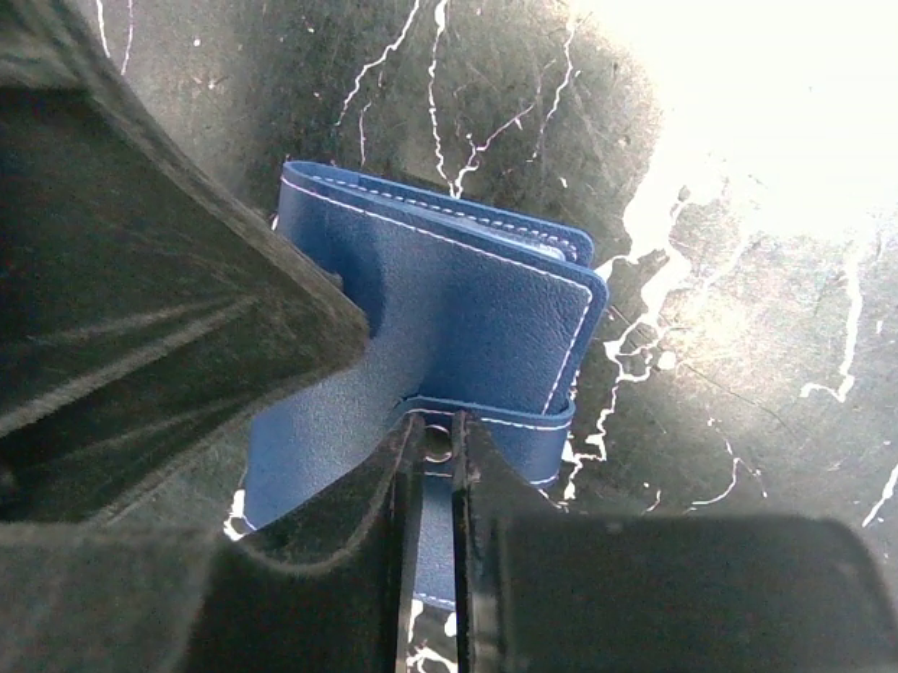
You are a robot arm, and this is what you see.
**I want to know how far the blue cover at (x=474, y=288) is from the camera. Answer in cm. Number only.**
13.9

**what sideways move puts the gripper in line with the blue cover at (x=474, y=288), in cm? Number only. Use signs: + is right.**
0.9

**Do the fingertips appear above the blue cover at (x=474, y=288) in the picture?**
no

